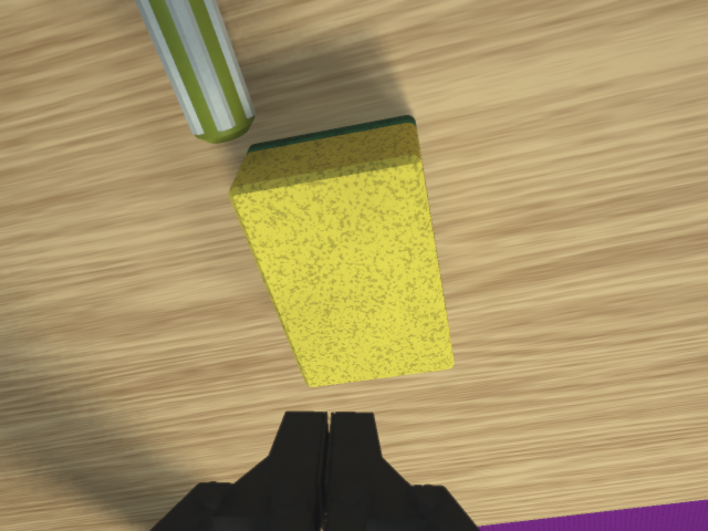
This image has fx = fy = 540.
Aligning the TCP with the point at (627, 399) requires a shift to the right.
By my estimate, the sponge located at (347, 250) is 0.177m from the camera.
The side of the gripper that the point at (10, 28) is on is the left.
To be level with the point at (627, 399), the gripper must still advance 0.101m.
